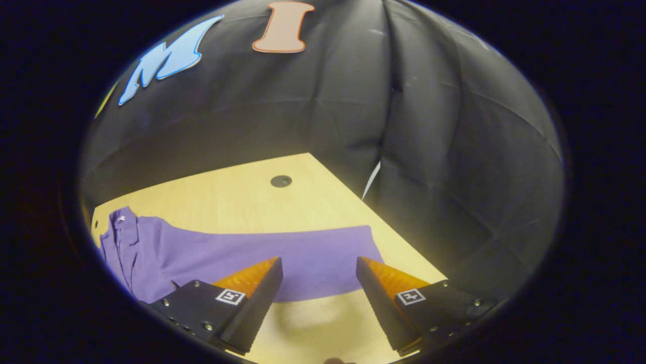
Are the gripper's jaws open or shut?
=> Open
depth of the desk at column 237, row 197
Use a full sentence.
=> The desk at column 237, row 197 sits 30.6 centimetres from the camera.
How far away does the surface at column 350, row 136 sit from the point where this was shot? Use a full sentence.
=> The surface at column 350, row 136 lies at roughly 53.7 centimetres from the camera.
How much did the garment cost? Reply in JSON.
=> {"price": null, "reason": "The cost can't be told from the photo"}
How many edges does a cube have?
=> Twelve edges
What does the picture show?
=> A two-jawed gripper with orange fingertips is over a purple shirt on a pale wooden table, with black fabric and big decorative letters behind.
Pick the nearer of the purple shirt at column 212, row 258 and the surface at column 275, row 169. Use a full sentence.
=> Of the surface at column 275, row 169 and the purple shirt at column 212, row 258, the one nearer the lens is the purple shirt at column 212, row 258.
